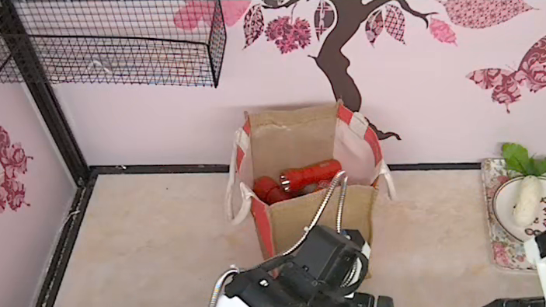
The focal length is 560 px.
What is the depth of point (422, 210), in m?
1.16
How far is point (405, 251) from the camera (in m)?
1.10
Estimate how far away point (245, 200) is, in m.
0.88
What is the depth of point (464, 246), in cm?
109.4
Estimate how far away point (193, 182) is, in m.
1.22
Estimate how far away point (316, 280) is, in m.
0.62
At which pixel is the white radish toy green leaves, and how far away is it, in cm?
(531, 169), 119.1 cm
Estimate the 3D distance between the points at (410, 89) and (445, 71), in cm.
8.0
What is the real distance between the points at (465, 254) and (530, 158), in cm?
27.7
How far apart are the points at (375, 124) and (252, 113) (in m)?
0.33
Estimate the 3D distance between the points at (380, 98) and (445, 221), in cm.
28.9
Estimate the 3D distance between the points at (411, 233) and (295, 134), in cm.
31.1
